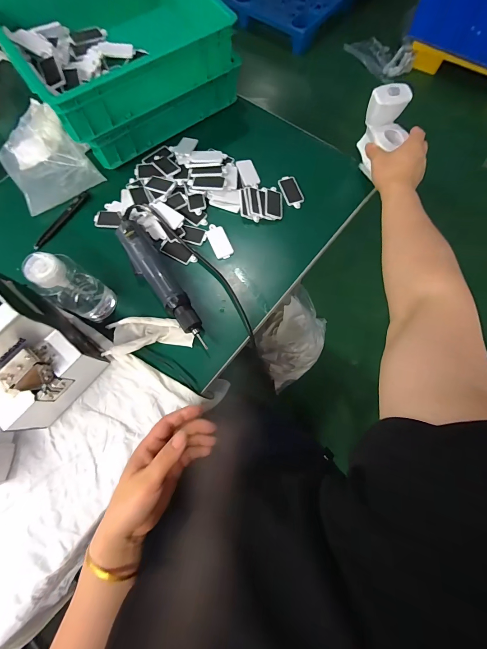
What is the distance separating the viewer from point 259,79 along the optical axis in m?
1.938

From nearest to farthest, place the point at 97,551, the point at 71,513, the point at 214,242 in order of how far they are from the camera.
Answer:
the point at 97,551 → the point at 71,513 → the point at 214,242

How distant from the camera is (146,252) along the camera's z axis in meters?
0.473

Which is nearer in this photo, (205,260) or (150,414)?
(150,414)

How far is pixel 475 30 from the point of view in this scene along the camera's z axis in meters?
1.204

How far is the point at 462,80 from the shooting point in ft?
4.493

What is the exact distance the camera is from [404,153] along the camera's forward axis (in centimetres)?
40.8

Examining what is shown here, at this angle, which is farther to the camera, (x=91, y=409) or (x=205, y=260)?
(x=205, y=260)

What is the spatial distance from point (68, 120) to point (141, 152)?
0.462 ft

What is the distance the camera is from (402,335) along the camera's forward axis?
11.12 inches

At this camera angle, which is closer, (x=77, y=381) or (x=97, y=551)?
(x=97, y=551)

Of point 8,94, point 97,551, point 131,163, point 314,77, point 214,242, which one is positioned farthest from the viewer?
point 314,77

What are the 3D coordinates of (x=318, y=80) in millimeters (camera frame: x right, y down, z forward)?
(478, -1555, 1705)

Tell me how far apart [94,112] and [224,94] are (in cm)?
26.9

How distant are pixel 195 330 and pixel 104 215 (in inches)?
11.97

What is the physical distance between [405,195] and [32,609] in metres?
0.737

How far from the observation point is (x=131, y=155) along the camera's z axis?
0.545m

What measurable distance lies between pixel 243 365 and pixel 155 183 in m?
0.688

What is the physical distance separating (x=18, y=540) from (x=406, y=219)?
67.0 centimetres

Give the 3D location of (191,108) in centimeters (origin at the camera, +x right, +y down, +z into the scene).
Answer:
(-10.3, -43.3, 54.4)

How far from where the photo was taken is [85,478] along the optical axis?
0.405 metres

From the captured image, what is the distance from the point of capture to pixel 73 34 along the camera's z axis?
0.514 meters

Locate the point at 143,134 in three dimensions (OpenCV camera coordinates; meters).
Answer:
(-0.190, -0.365, 0.524)
